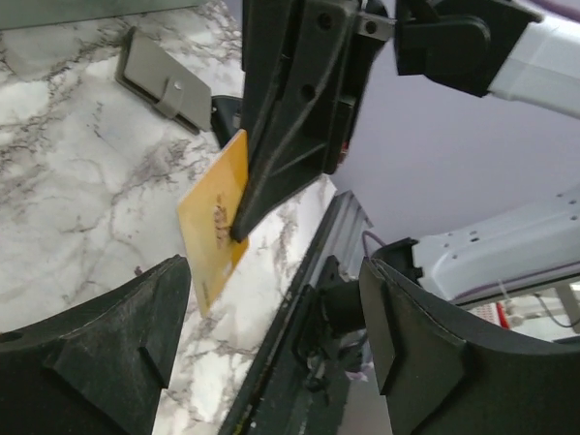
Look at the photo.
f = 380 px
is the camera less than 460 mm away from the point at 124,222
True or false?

true

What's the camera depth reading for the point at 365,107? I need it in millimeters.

667 mm

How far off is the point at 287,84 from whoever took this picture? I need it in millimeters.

190 mm

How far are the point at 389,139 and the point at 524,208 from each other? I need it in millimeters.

332 mm

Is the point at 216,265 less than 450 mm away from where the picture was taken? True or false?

true

